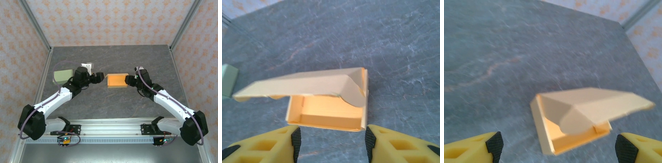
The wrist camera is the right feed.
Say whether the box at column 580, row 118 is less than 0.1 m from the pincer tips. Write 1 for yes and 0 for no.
1
